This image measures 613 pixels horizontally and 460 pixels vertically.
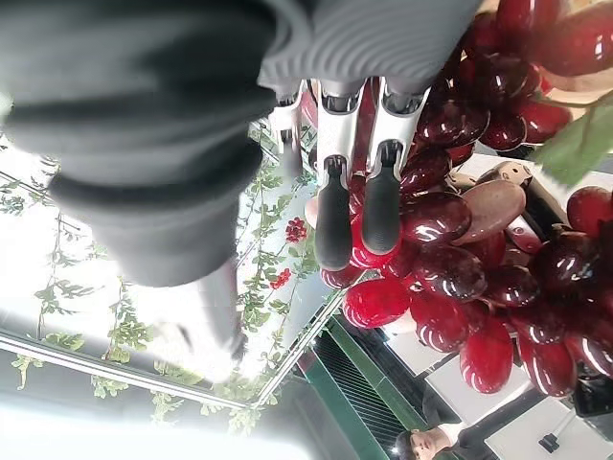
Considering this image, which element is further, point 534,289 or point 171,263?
point 534,289

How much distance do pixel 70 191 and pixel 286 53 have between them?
0.174 feet

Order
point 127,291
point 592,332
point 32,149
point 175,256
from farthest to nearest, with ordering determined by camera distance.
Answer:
point 127,291
point 592,332
point 175,256
point 32,149

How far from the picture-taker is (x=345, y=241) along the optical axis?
0.12 meters

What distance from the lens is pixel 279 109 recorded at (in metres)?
0.14

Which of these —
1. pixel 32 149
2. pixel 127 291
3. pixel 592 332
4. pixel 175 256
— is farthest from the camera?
pixel 127 291

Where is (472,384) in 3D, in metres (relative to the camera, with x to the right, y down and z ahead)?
(0.088, 0.067, 0.147)

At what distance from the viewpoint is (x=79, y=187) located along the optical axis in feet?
0.20

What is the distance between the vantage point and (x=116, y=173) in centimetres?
6.0

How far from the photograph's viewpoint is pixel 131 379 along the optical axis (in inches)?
40.47

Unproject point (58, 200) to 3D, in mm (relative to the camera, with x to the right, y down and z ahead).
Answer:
(-50, -10, 65)

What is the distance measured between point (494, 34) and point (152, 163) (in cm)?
15.0

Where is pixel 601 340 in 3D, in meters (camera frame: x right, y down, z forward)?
(0.126, 0.038, 0.121)

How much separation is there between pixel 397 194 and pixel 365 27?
0.07 meters

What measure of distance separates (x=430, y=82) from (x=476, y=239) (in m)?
0.08

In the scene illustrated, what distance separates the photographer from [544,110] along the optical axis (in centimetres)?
12.9

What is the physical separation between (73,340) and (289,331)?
0.74m

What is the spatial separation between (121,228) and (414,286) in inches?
4.79

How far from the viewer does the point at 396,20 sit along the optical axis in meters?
0.06

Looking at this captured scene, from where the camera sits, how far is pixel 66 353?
94.0 centimetres

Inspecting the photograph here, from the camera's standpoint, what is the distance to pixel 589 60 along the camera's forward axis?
0.353ft

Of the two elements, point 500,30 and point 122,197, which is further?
point 500,30

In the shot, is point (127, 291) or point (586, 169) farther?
point (127, 291)
